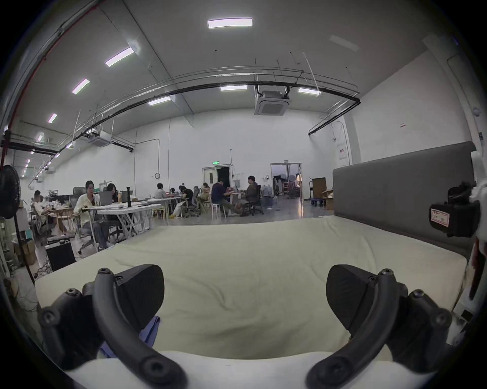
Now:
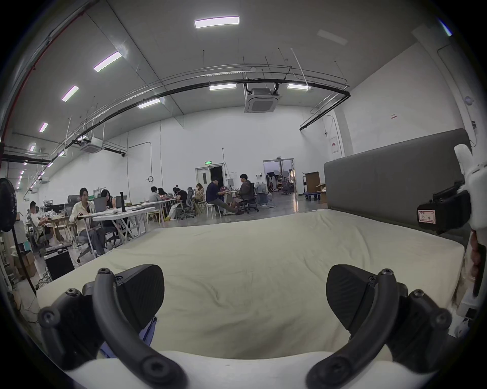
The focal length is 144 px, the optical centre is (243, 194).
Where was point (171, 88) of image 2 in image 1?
[182, 86]
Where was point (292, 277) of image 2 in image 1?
[299, 283]
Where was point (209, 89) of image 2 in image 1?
[220, 89]
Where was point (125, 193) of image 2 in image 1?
[131, 188]
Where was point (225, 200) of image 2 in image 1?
[230, 201]
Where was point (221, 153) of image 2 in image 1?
[228, 153]
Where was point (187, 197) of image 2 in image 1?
[192, 195]
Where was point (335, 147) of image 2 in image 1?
[343, 153]
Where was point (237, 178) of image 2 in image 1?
[244, 179]
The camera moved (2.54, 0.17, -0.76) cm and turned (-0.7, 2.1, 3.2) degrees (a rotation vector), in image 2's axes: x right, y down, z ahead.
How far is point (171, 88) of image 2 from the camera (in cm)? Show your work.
Match in image 1: (182, 86)
Lens distortion: too large to triangulate
Estimated depth ≈ 424.4 cm
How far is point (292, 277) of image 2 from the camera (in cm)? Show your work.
Match in image 1: (299, 283)
Lens distortion: too large to triangulate
Estimated depth ≈ 44.0 cm
